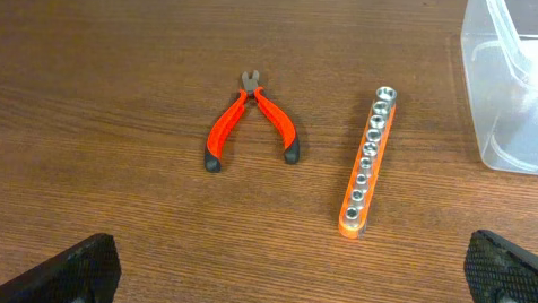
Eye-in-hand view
(1) my fingertips and the pliers at (252, 92), less than 0.1 meters apart? Return a boolean.
Solution: false
(2) Looking at the image, is the orange socket rail at (355, 205) situated on the gripper's left or right?
Solution: right
(3) remaining end effector advance to the orange socket rail at (355, 205) (m)?
Solution: 0.117 meters
